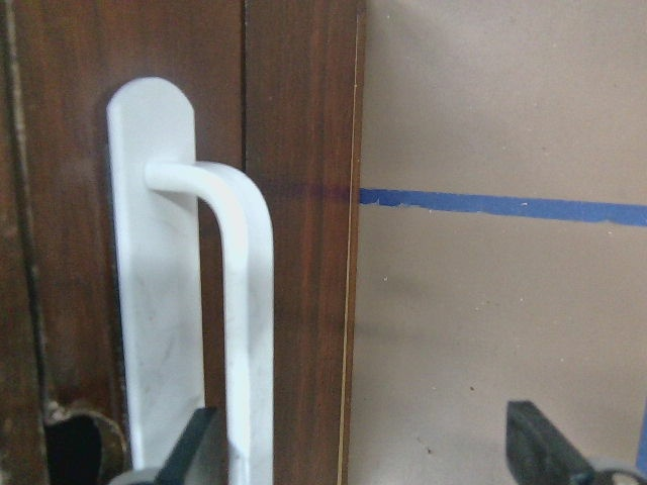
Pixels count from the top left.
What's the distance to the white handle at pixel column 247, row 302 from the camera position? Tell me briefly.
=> Depth: 11.7 cm.
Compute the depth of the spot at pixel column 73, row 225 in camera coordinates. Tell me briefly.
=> Close to 10.9 cm.
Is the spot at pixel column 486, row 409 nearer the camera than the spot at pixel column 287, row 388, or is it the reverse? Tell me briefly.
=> Pretty sure it's the spot at pixel column 287, row 388.
